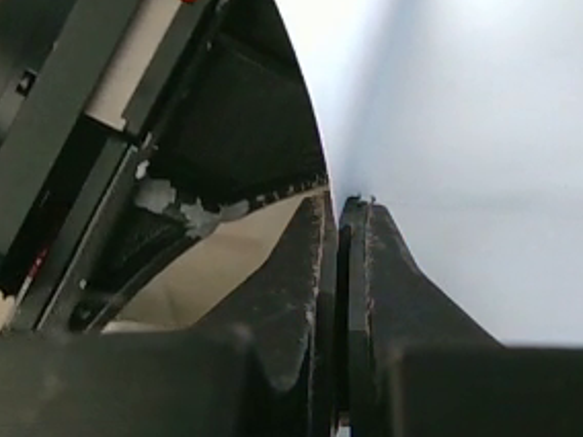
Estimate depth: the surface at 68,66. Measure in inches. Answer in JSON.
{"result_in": 6.3}
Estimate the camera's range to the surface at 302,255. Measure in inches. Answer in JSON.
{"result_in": 4.5}
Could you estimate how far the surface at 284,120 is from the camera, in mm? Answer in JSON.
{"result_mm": 188}
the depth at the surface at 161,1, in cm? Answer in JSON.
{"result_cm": 16.1}
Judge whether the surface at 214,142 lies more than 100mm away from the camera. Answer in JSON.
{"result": true}
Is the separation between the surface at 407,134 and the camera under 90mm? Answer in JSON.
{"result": false}
